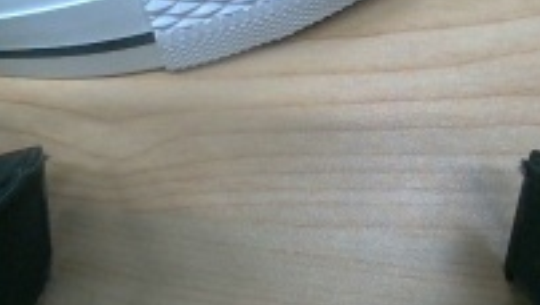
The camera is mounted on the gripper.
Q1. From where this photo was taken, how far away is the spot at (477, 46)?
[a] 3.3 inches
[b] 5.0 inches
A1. b

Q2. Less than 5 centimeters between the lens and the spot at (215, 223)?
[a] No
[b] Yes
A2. a

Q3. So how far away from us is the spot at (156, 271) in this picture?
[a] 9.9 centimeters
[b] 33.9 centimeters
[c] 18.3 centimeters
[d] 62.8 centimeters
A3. a

